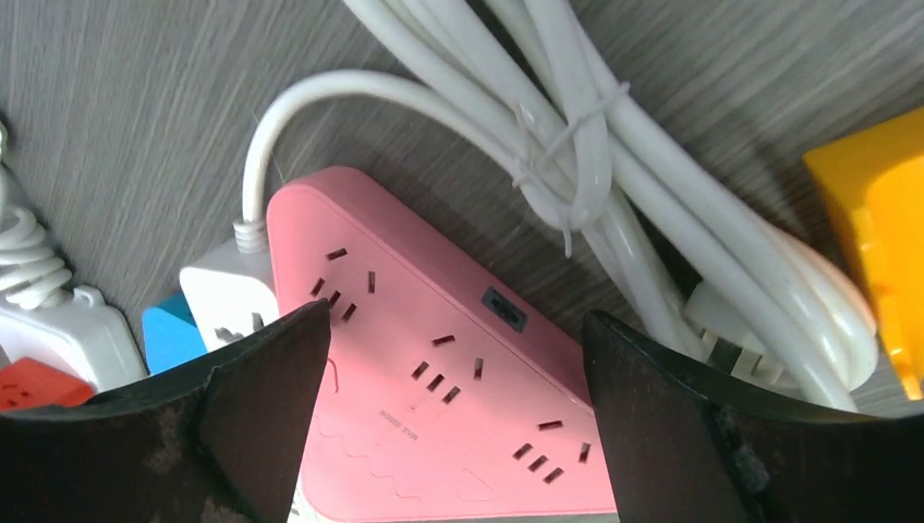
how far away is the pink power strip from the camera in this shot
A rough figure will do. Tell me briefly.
Maybe 16 centimeters.
